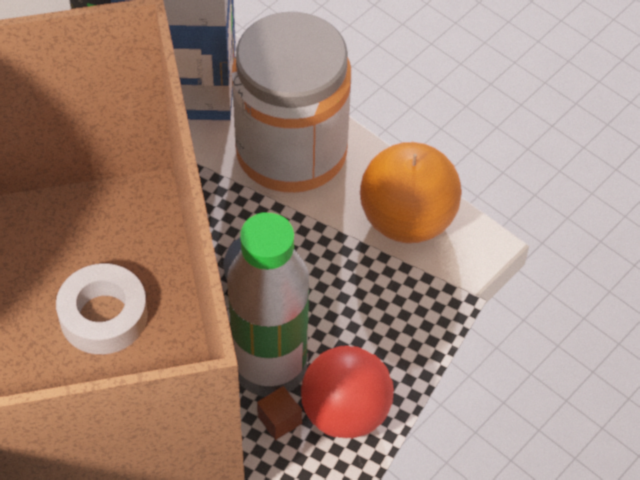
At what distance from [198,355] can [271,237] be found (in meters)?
0.15

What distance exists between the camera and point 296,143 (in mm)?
982

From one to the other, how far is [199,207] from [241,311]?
80 mm

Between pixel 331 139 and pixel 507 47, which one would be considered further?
pixel 507 47

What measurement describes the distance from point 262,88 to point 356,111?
4.180 feet

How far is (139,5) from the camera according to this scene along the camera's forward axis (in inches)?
35.45

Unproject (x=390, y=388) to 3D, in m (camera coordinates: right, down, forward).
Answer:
(0.043, 0.090, 0.906)

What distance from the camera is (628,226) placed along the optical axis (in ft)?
6.92

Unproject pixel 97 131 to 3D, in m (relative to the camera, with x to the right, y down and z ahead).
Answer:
(-0.148, -0.072, 0.990)

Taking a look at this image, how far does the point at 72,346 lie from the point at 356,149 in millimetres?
248

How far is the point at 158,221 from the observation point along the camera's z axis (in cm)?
101.5

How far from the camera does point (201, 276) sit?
881 millimetres

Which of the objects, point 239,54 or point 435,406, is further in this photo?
point 435,406

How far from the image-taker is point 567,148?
2185 mm

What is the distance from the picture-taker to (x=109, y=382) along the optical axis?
758 mm

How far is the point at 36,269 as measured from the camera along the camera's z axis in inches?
39.05

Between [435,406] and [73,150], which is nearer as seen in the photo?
[73,150]

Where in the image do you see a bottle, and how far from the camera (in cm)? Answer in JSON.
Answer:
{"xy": [269, 306], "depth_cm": 85.6}
